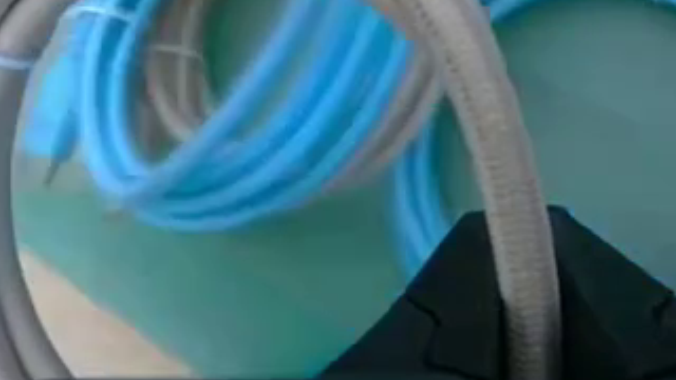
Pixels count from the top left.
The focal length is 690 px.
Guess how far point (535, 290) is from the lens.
~8 cm

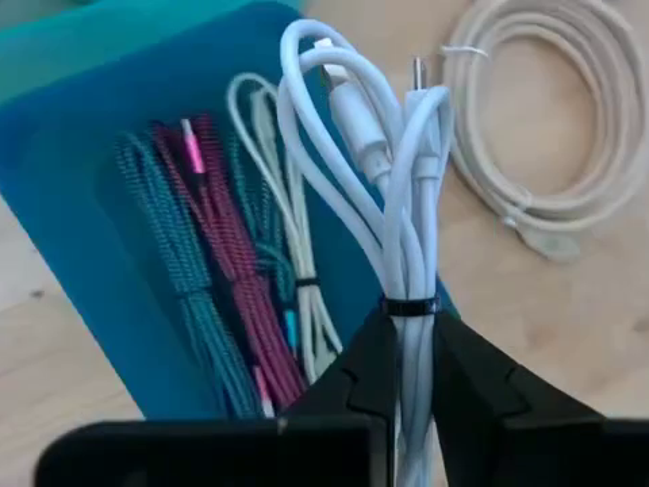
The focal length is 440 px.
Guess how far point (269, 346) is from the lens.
~22 cm

